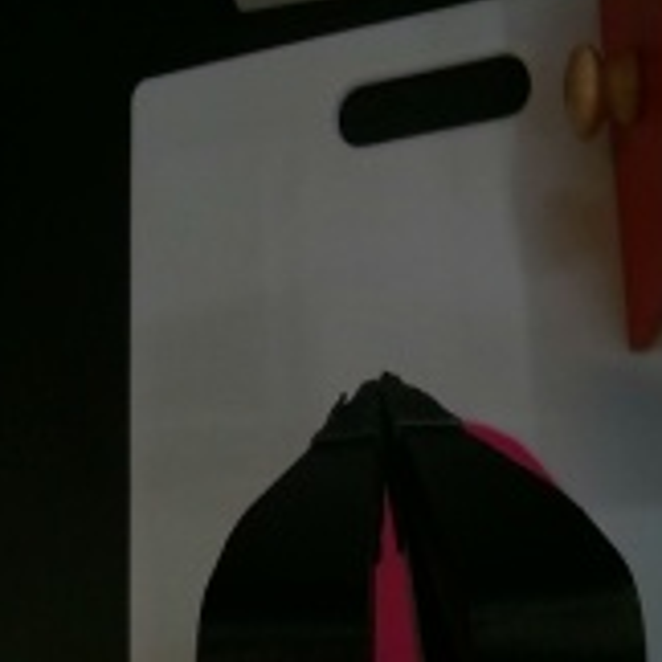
1. Depth reading at point (443, 500)?
A) 2.4 cm
B) 4.7 cm
C) 9.1 cm
C)
2. So how far away from us is the white cutting board near (275, 267) in this picture?
A) 26.0 cm
B) 37.5 cm
A)
3. Depth to point (578, 349), please.
A) 39.8 cm
B) 22.6 cm
C) 70.1 cm
B)
4. If I'm looking through this camera, how far away is point (365, 222)?
A) 25.5 cm
B) 48.5 cm
A)
5. Report the depth value at point (504, 267).
A) 13.0 cm
B) 23.8 cm
C) 7.1 cm
D) 3.9 cm
B)
